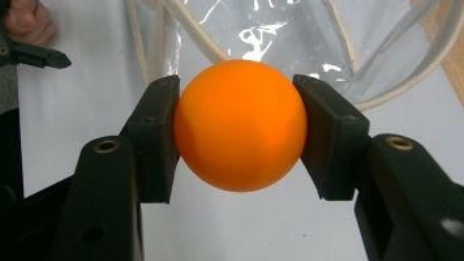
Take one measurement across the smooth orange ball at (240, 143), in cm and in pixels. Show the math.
True size ≈ 4.3 cm
Edge pixels: (240, 60), (240, 191)
Apparent size = 191 − 60 = 131 px
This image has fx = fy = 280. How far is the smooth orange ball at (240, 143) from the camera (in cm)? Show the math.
Distance from the camera = focal length × true size / apparent size = 280 × 4.3 / 131 = 9.2 cm
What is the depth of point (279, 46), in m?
0.344
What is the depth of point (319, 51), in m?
0.340
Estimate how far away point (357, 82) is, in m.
0.328
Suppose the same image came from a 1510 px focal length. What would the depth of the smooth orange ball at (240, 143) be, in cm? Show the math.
Distance from the camera = focal length × true size / apparent size = 1510 × 4.3 / 131 = 49.6 cm
